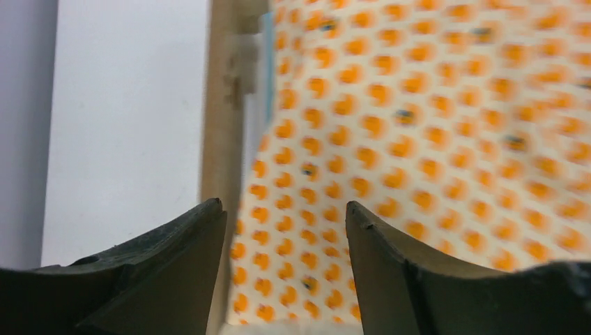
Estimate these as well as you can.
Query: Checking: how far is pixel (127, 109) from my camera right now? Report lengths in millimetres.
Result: 410 mm
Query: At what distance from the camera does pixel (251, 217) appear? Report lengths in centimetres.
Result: 25.9 cm
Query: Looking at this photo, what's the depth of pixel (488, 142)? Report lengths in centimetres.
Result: 20.8 cm
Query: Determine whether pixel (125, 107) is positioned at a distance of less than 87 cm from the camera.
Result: yes
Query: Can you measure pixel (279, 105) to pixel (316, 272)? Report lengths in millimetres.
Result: 139 mm
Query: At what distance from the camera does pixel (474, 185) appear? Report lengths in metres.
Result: 0.207 m
